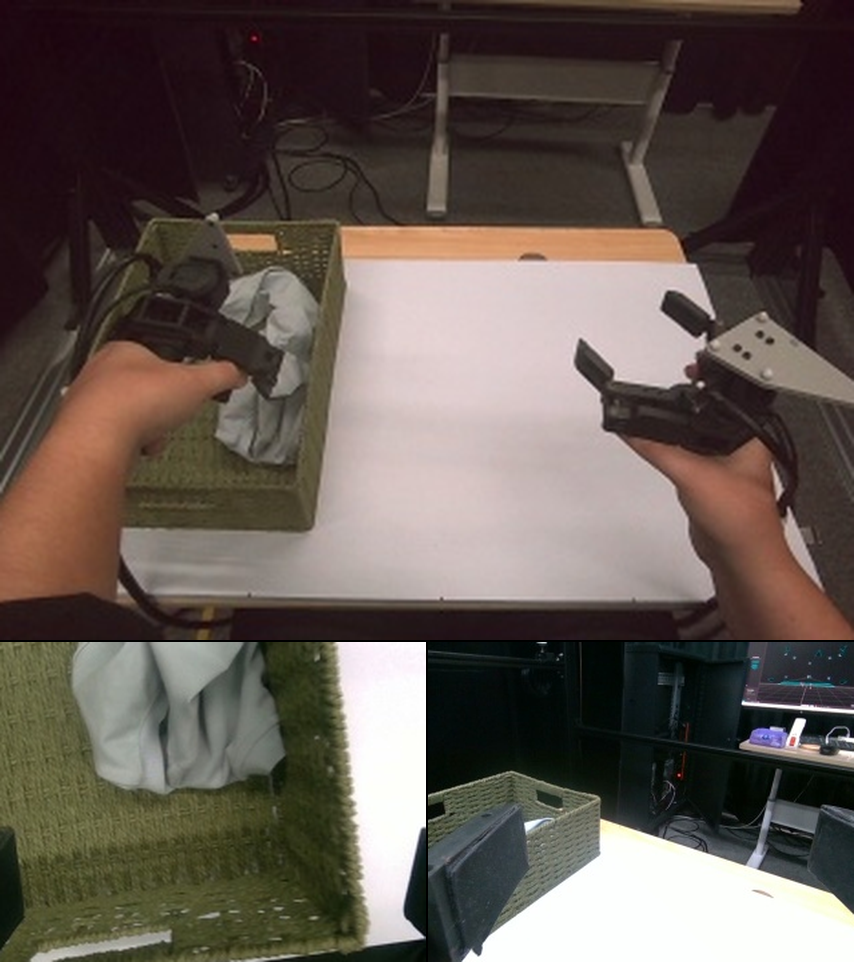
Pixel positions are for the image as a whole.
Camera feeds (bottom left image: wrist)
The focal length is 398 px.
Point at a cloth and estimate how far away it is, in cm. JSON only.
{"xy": [181, 703], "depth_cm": 21.3}
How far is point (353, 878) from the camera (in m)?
0.18
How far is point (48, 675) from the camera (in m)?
0.27
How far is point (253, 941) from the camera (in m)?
0.19
